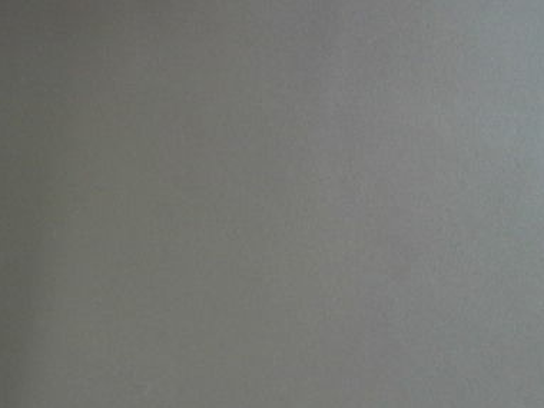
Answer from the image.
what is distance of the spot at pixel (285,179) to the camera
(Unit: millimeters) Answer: The depth is 338 mm.
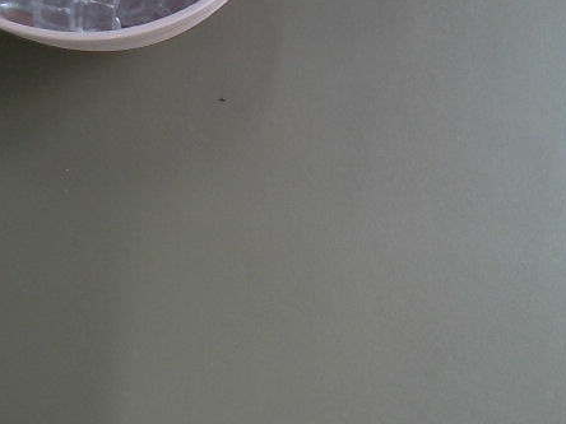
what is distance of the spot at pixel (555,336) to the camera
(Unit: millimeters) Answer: The depth is 364 mm.
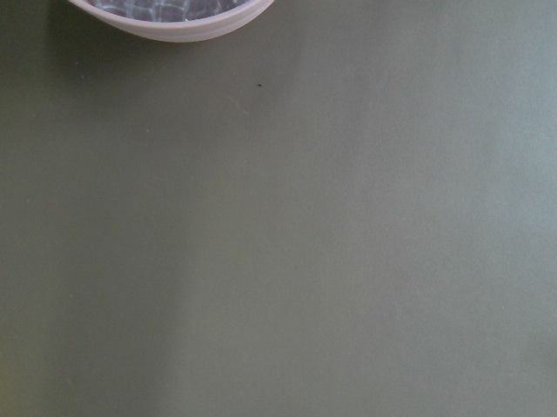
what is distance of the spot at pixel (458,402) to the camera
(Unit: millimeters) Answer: The depth is 345 mm.
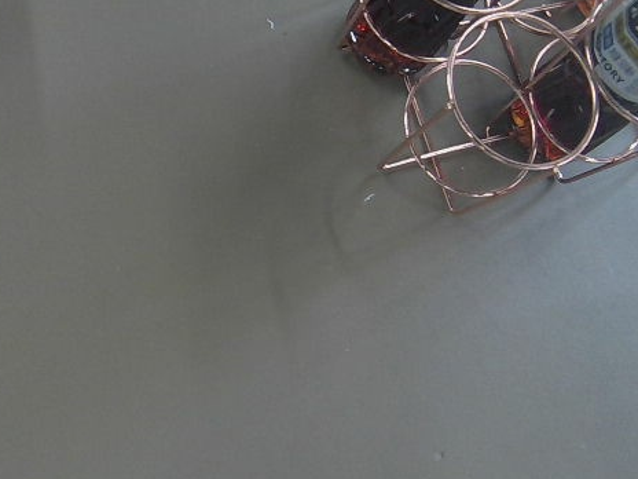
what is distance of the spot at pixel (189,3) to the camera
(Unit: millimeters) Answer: The depth is 428 mm.
